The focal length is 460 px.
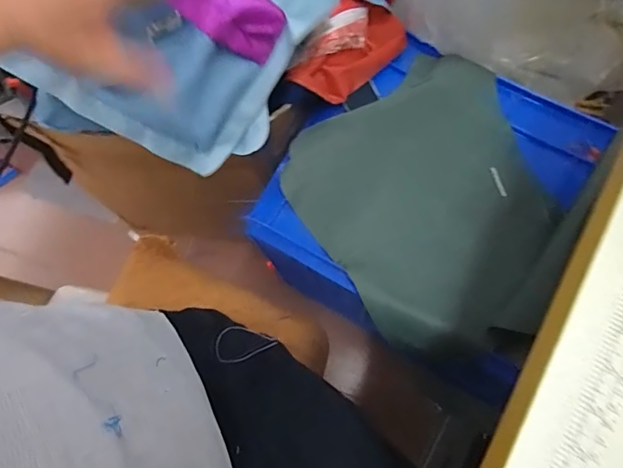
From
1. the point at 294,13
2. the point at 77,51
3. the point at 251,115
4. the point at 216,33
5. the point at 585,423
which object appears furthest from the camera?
the point at 251,115

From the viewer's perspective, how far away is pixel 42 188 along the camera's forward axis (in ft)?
3.790

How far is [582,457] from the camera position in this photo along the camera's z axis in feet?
0.866

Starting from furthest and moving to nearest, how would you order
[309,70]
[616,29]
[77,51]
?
[616,29]
[309,70]
[77,51]

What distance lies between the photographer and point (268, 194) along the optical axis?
2.042 feet

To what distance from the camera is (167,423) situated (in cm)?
31.9

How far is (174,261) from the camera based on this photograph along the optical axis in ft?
2.061

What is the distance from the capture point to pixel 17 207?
3.715ft

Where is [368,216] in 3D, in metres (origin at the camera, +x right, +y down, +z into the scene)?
(0.074, -0.023, 0.607)

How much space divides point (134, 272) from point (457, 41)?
556 mm

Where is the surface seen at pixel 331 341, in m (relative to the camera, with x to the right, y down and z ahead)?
(0.045, 0.240, 1.035)

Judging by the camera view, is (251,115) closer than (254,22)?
No

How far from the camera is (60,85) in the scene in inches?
18.90

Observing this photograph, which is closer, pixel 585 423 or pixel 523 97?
pixel 585 423

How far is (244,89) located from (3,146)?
39.57 inches

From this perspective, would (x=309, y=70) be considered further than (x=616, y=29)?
No

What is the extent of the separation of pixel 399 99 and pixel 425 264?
228 millimetres

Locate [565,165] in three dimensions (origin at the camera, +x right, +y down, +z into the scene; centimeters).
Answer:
(33.0, -8.9, 60.2)

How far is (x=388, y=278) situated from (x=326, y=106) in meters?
0.245

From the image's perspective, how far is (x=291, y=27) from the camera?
465mm

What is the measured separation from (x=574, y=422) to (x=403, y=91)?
47.2 cm

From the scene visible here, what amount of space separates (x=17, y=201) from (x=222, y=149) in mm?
870

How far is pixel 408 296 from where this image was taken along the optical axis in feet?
1.867
